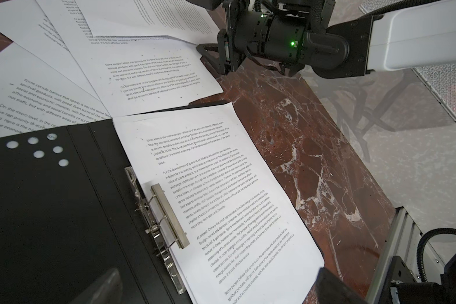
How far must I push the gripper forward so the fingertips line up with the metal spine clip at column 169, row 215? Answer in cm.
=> 9.8 cm
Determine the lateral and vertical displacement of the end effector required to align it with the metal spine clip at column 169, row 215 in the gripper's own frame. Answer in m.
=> 0.048 m to the left / 0.044 m down
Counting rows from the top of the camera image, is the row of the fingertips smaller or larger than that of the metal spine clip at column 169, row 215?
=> larger
